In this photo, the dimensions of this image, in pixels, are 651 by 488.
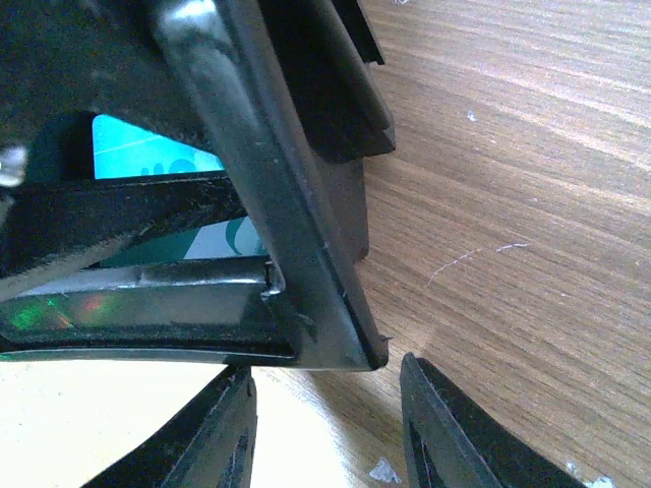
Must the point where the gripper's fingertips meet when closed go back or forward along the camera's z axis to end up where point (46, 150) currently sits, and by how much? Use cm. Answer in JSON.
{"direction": "forward", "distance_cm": 3.3}

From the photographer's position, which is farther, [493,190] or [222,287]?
[493,190]

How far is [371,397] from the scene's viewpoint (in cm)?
10.2

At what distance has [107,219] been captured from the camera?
0.072m

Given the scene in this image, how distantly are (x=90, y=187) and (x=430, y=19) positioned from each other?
9.7 cm

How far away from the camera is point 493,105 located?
10.0 cm

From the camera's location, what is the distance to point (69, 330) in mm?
89

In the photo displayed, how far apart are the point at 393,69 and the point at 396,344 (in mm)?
76

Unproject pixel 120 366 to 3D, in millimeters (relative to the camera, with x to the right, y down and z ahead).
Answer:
(-72, 42, 137)

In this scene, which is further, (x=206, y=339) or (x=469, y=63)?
(x=469, y=63)

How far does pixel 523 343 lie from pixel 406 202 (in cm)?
4.4

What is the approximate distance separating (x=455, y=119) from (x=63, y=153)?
0.126m

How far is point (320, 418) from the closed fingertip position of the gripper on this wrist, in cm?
1.7

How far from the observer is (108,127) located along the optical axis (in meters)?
0.133

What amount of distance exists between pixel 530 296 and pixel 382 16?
0.290 ft

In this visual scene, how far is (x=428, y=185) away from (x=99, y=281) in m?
0.079

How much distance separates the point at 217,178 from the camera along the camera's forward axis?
8.6 cm

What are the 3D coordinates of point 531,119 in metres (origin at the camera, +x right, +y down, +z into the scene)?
(0.050, -0.031, 0.096)

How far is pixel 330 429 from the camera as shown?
4.11 inches

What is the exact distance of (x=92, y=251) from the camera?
0.069 m

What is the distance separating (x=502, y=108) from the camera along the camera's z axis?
9.9cm

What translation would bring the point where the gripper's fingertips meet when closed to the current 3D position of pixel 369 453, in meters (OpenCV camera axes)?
(0.010, 0.020, 0.004)

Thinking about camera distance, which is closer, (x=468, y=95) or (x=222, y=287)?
(x=222, y=287)

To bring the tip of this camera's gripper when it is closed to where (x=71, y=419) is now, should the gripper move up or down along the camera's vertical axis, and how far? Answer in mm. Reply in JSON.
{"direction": "down", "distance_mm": 30}

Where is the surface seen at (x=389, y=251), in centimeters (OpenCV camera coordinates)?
(1.6, 0.2, 10.5)
